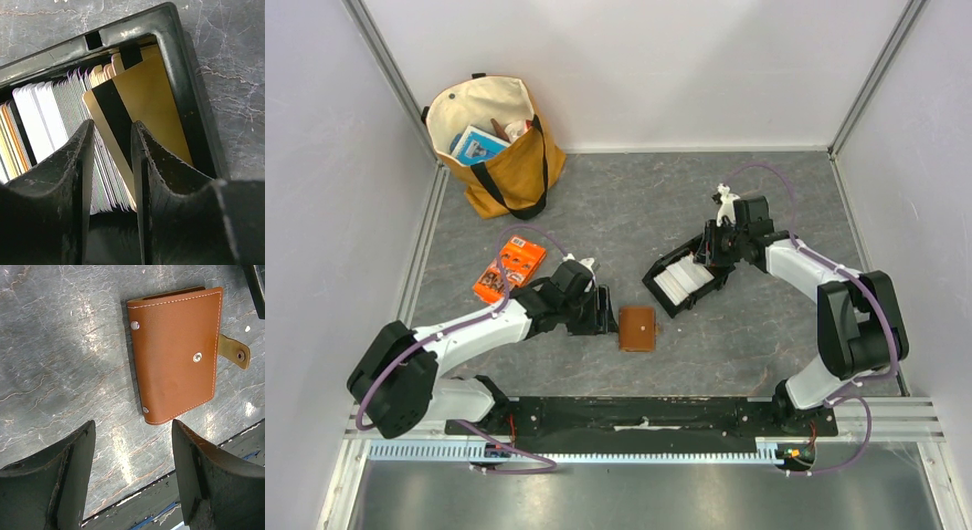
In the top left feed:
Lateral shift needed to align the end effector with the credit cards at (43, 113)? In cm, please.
left: 4.2

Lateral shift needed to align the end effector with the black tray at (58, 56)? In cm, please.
left: 2.3

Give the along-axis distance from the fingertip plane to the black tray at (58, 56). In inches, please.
0.5

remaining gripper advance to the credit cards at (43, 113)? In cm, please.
2.3

